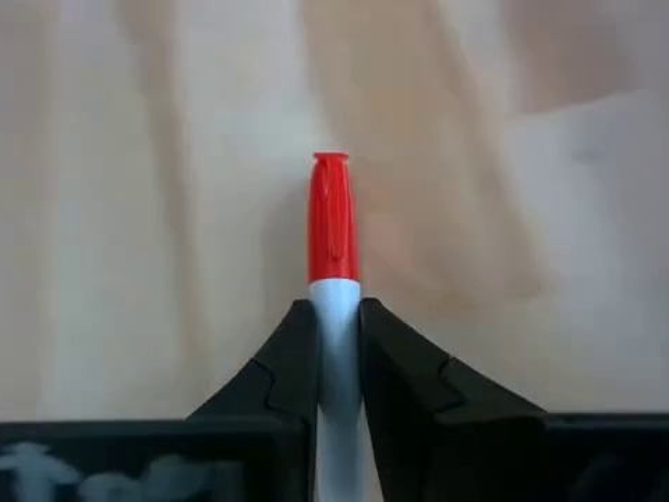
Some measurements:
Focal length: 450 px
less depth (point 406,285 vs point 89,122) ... Point 406,285.
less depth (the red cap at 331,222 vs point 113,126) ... The red cap at 331,222.
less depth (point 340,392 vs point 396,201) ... Point 340,392.
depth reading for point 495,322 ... 10.5 cm.
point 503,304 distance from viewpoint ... 10.6 cm.
